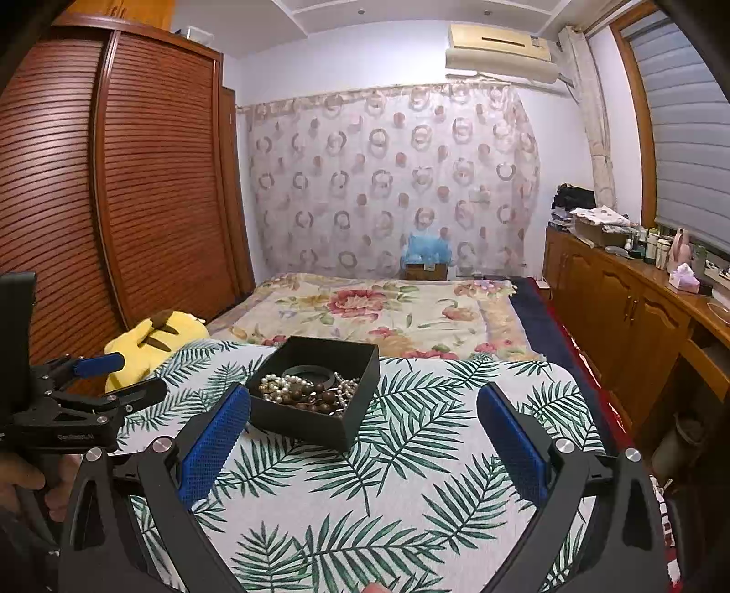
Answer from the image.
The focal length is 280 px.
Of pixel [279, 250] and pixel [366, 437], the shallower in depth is pixel [366, 437].
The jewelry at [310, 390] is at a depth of 0.31 m.
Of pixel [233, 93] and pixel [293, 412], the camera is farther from pixel [233, 93].
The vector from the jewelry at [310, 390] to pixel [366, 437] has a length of 0.08 m.
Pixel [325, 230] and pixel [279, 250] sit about 0.46 m from each other.
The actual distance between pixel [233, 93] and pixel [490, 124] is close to 2.10 m.
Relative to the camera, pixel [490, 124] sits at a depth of 1.59 m.
